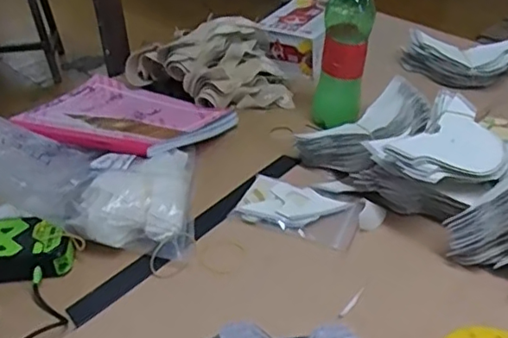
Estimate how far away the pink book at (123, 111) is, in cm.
75.6
